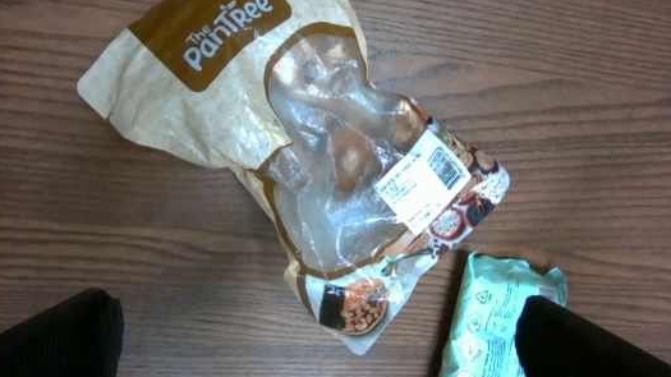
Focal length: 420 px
**If this image is rotated 90 degrees clockwise, would the barcode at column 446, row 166 end up above or below the gripper?**
below

**Which of the barcode or the mint-green foil packet at column 481, row 371 survives longer if the picture is cropped upward from its bottom?**
the barcode

**Cropping in from just one edge, from which edge, bottom or top, would the mint-green foil packet at column 481, row 371 survive longer than the barcode?**
top

**Would the mint-green foil packet at column 481, row 371 be cut away before the middle if you cropped the photo bit by bit from its right side?**
yes

